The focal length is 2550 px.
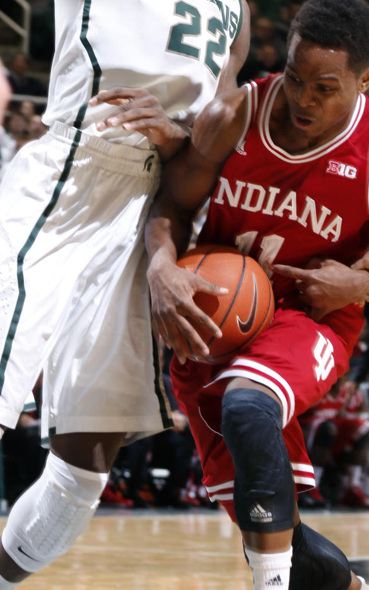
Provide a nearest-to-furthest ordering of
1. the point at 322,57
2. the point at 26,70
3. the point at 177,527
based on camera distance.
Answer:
the point at 322,57
the point at 177,527
the point at 26,70

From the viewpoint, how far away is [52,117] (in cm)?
735

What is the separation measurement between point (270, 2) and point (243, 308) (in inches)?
962

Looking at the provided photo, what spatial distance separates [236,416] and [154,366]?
1.03 metres

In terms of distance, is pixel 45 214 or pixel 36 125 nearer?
pixel 45 214

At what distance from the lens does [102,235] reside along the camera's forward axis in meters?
7.24

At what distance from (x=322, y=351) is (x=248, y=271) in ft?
0.97

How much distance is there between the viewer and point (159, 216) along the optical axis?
7193 mm

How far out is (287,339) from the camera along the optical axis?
268 inches

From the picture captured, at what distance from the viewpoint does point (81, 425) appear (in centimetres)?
696

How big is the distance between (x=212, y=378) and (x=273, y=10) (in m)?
24.1

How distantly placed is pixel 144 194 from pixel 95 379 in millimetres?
694

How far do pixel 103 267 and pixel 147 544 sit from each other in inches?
331

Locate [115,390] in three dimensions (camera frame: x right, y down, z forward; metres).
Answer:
(-0.19, 0.26, 7.03)

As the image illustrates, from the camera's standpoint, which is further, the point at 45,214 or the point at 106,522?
the point at 106,522

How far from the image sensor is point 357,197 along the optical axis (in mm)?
7084

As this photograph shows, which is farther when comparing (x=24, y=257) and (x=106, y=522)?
(x=106, y=522)

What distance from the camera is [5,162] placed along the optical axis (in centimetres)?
2106

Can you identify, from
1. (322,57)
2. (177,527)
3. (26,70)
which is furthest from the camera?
(26,70)

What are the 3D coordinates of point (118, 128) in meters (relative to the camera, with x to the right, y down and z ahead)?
(-0.19, -0.47, 7.20)

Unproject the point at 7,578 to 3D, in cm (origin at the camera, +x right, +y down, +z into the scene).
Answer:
(-49, 78, 704)

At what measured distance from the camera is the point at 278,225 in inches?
284

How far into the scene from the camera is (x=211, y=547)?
15.5 metres
